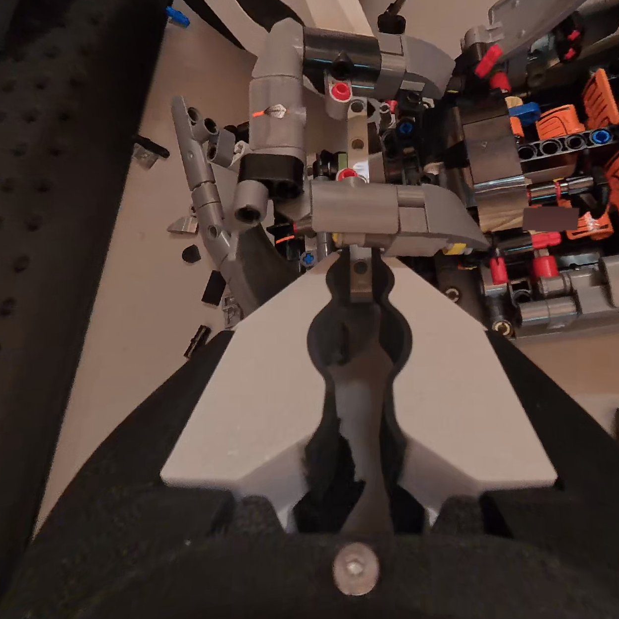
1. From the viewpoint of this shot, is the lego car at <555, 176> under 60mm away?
No
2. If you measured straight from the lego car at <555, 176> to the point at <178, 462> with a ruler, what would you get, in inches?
5.7in
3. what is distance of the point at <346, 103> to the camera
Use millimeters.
126mm
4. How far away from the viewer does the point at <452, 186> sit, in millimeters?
133mm
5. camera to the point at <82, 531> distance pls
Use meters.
0.063m
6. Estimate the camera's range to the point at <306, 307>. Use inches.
4.1in
